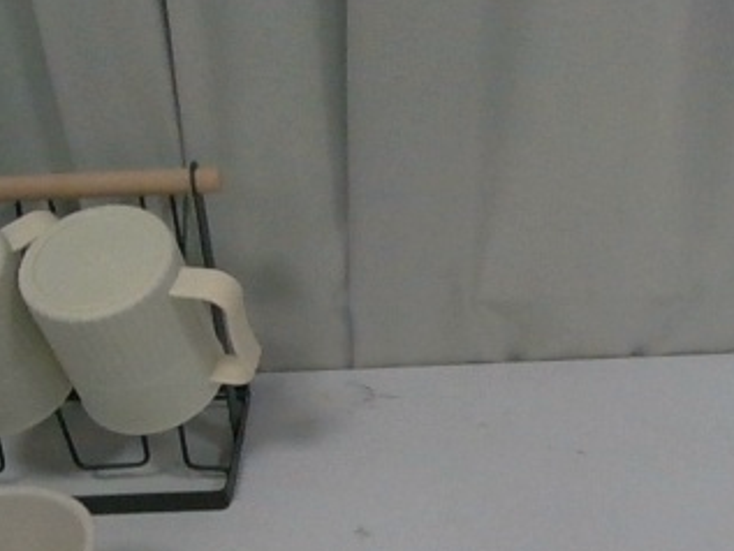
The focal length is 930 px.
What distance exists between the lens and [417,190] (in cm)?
56.3

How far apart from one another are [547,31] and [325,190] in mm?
156

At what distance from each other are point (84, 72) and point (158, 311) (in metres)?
0.16

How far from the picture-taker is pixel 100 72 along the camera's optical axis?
52.0 cm

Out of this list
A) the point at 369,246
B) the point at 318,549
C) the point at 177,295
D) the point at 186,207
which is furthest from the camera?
the point at 369,246

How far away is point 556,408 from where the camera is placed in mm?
596

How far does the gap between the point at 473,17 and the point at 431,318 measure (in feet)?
0.67

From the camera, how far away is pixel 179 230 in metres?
0.52

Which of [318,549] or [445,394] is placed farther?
[445,394]

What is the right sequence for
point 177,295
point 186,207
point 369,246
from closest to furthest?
point 177,295
point 186,207
point 369,246

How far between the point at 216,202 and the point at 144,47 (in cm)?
9.0

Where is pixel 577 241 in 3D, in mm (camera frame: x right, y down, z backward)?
(135, -21, -590)

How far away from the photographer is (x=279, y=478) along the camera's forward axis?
540 mm

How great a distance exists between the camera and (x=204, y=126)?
53.4 cm

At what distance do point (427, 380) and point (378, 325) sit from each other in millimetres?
52

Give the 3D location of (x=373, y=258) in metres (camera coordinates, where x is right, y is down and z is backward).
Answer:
(0.005, -0.010, -0.591)

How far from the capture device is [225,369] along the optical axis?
1.596ft

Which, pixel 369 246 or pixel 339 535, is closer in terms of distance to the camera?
pixel 339 535

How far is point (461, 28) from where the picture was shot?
0.51 meters

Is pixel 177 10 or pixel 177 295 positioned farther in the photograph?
pixel 177 10

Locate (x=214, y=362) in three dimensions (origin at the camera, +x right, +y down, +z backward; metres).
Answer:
(-0.080, 0.046, -0.485)

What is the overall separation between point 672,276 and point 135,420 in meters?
0.35

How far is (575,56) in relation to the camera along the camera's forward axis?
1.725 ft
